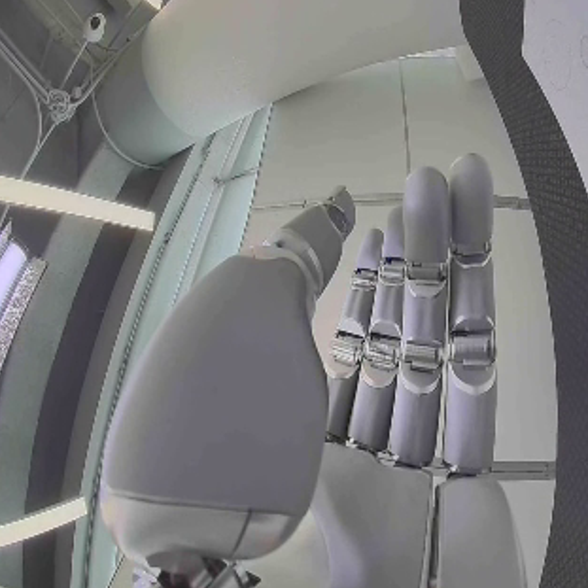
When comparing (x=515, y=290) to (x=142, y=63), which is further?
(x=142, y=63)

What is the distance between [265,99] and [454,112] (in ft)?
3.081

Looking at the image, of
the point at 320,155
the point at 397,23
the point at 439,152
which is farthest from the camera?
the point at 320,155

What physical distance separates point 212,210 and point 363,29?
4.924 ft

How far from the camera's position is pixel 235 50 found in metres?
0.951

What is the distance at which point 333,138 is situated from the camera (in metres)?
1.352

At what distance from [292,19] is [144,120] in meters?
1.024

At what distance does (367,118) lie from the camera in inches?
49.88

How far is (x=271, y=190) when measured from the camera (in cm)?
149.8

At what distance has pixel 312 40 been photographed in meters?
0.862

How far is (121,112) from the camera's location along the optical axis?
1.247 metres

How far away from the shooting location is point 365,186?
115.3 cm

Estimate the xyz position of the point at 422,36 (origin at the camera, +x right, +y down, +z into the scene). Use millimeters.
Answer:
(488, -788, 730)

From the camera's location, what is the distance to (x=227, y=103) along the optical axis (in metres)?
1.203

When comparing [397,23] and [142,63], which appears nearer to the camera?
[397,23]

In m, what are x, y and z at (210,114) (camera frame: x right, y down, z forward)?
(-0.470, -0.809, 1.285)

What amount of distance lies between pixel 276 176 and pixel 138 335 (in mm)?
1200

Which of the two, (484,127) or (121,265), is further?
(121,265)

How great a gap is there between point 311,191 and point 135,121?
115.2 cm

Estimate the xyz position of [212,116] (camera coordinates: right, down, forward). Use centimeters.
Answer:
(-46.2, -80.6, 129.8)

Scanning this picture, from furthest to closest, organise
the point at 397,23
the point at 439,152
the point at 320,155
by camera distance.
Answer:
the point at 320,155, the point at 439,152, the point at 397,23

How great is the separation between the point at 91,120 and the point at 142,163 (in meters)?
0.461

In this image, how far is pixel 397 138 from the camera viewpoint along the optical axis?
112.8 centimetres
